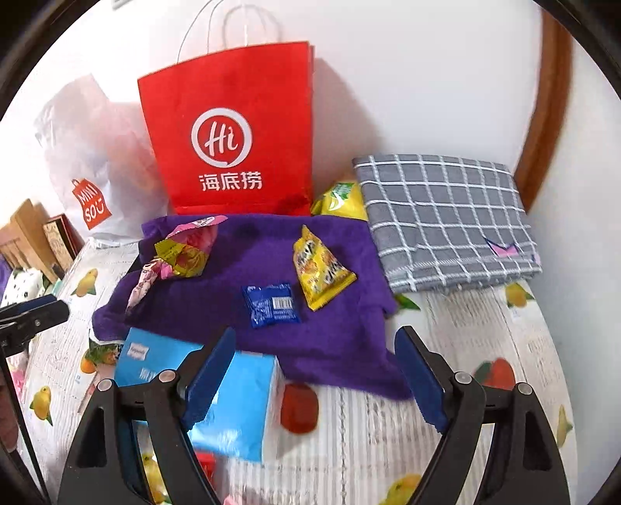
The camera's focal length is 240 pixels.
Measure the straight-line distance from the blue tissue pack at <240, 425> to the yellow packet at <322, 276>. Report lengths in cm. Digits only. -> 17.4
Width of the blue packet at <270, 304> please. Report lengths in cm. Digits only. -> 5.0
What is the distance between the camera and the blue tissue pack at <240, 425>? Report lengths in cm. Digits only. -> 13.4
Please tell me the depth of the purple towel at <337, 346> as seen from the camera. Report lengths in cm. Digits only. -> 23.5
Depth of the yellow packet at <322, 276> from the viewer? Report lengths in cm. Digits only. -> 26.3
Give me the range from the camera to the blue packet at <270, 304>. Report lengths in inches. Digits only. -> 9.8
